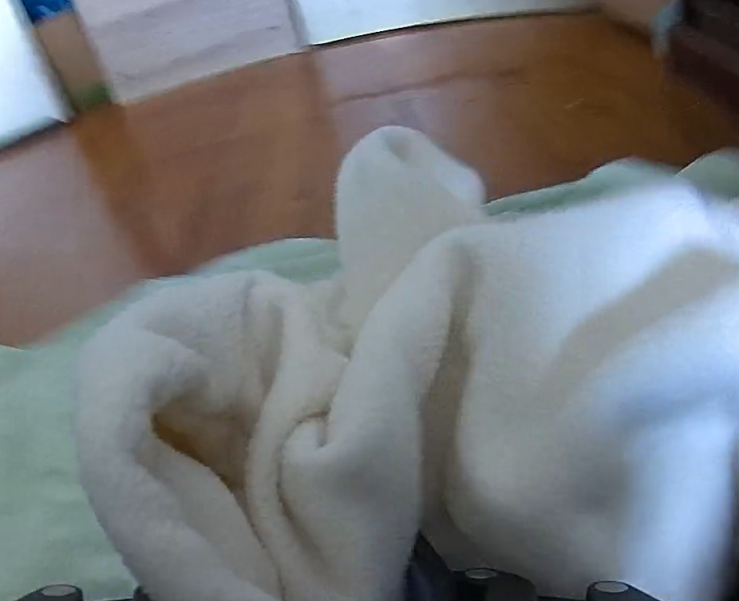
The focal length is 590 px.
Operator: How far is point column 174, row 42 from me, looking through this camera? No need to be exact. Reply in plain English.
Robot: Around 1159 mm.
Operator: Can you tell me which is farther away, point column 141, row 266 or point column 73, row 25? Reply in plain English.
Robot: Point column 73, row 25 is farther.
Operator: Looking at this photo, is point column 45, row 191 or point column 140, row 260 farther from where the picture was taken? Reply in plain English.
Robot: My answer is point column 45, row 191.
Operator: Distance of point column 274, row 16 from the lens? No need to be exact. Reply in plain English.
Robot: 1143 mm, roughly.
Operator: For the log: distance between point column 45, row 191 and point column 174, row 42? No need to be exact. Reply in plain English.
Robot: Roughly 471 mm in a straight line.
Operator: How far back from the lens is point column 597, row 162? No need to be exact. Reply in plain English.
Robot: That's 586 mm.
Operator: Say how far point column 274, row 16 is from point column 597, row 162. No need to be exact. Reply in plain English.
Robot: approx 836 mm
